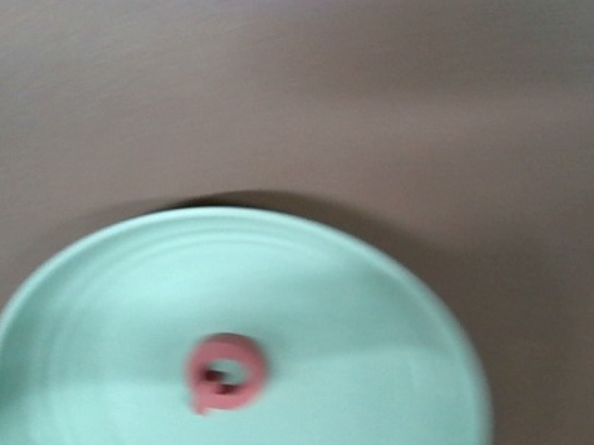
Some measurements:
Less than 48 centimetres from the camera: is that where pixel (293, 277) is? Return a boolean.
True

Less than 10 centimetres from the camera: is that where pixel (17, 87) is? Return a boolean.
False

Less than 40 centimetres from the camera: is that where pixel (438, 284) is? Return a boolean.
True

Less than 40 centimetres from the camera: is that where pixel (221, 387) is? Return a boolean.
True

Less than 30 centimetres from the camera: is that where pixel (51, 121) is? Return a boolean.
True

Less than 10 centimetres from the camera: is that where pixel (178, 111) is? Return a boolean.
False

